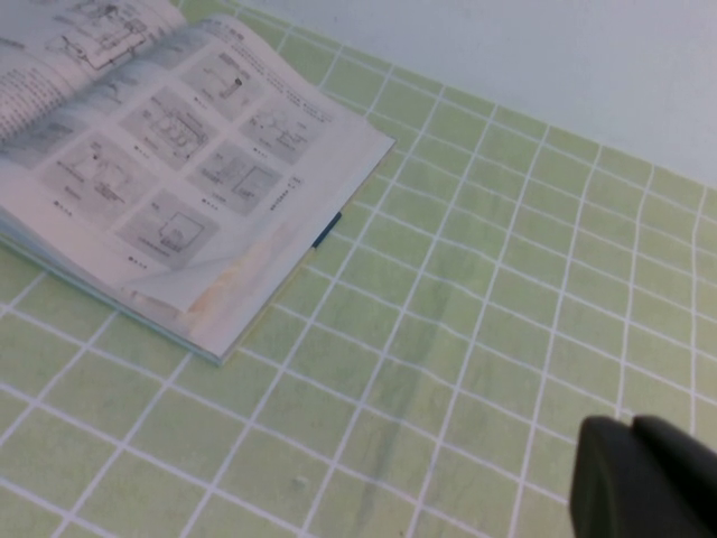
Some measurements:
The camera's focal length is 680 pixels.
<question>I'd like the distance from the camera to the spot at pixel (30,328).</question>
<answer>Estimated at 36.2 centimeters.</answer>
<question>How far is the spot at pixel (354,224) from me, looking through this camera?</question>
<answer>It's about 47.5 centimeters away.</answer>
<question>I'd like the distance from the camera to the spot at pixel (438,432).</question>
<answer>The spot at pixel (438,432) sits about 38.0 centimeters away.</answer>
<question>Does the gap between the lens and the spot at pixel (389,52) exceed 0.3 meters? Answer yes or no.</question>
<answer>Yes</answer>
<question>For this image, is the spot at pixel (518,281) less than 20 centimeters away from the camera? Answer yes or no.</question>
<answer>No</answer>
